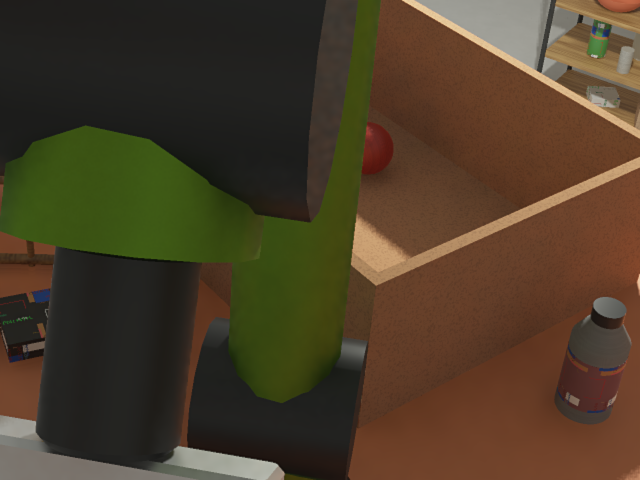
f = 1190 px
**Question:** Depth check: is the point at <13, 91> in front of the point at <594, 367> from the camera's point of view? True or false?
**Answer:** true

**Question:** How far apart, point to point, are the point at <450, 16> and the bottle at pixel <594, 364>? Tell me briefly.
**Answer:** Roughly 2.93 meters.

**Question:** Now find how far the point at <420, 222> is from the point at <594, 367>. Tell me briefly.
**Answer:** 0.34 meters or so.

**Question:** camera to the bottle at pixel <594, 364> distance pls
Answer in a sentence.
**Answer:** I'd estimate 1.08 meters.

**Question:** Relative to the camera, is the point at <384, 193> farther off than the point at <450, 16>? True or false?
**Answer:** false

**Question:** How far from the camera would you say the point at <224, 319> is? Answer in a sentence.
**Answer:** That's 0.91 meters.

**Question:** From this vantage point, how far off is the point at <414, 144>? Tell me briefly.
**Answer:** Depth: 1.50 meters.

